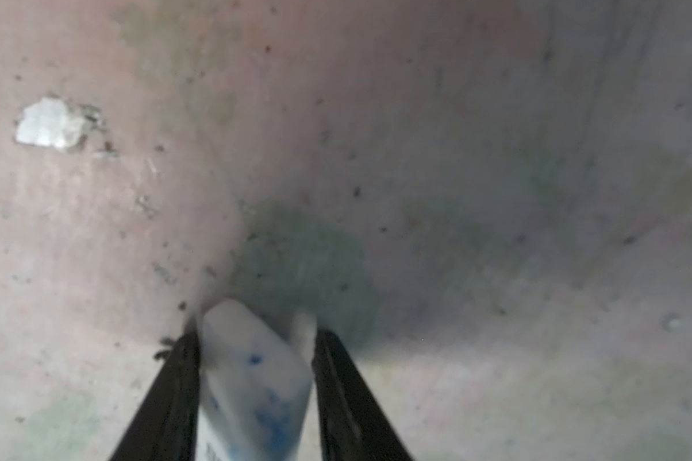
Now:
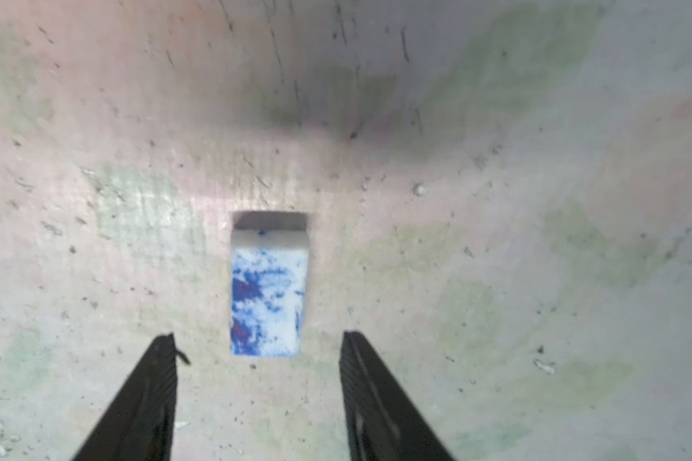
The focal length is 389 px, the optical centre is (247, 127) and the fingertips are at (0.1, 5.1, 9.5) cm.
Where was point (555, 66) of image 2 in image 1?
out of view
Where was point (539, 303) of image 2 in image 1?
out of view
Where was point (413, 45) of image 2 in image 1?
out of view
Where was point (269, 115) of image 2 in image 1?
[536, 189]
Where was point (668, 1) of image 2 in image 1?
out of view
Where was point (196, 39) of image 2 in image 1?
[490, 61]
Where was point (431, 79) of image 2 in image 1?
out of view
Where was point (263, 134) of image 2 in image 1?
[515, 212]
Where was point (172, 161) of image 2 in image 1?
[374, 221]
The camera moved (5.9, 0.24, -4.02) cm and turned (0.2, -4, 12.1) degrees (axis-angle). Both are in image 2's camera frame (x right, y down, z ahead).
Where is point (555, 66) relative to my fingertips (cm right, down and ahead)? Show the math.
In image 1: out of view, so can't triangulate
Depth ≈ 11.1 cm
Right of the camera = (x - centre x) * depth / focal length = (555 - 247) * 11.1 / 389 = 8.8 cm
Down from the camera = (y - centre y) * depth / focal length = (66 - 127) * 11.1 / 389 = -1.7 cm
Offset = (right, down, depth) - fingertips = (8.8, -1.7, 11.1) - (0.1, 5.1, 9.5) = (8.7, -6.8, 1.6) cm
Would closing now pinch that exact spot? no
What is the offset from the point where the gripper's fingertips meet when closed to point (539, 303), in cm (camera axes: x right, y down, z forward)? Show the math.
In image 1: out of view, so can't triangulate
Depth ≈ 14.3 cm
Right of the camera ≈ 10.8 cm
Down from the camera ≈ 6.1 cm
Offset = (right, down, depth) - fingertips = (10.8, 6.1, 14.3) - (0.1, 5.1, 9.5) = (10.7, 1.0, 4.8) cm
Would closing now pinch that exact spot? no
